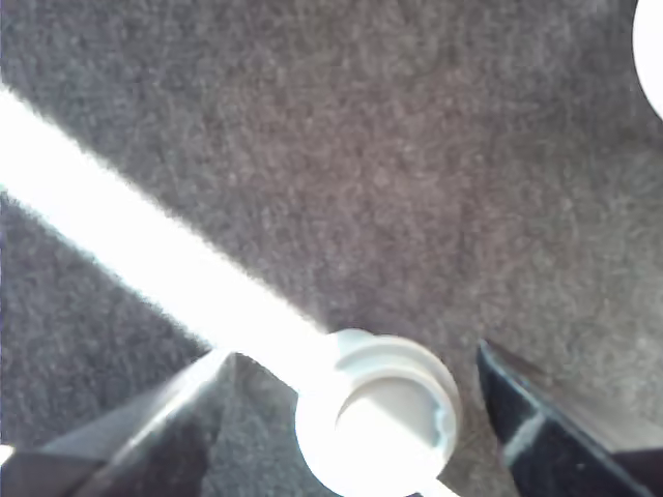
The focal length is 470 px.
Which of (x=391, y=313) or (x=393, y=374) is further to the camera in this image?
(x=391, y=313)

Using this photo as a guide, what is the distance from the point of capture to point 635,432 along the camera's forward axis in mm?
81

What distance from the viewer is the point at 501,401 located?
0.115 meters

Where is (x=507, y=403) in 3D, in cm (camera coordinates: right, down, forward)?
(4.1, 3.7, 11.2)

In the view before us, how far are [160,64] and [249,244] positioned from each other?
2.07 inches

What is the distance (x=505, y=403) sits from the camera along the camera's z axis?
0.369 feet

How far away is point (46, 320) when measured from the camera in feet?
0.412

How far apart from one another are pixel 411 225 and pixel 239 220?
51 millimetres

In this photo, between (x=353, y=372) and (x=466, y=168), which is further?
(x=466, y=168)

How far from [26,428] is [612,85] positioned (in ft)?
0.654

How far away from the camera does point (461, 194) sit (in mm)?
143

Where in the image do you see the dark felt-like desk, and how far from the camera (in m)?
[364, 156], 0.136 m

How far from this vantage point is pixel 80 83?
120 mm

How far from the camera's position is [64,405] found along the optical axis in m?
0.129

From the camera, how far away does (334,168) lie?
0.135 meters

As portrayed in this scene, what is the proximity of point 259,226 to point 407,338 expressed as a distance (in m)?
0.057

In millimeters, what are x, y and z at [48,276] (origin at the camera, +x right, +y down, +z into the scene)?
(-76, 8, 124)
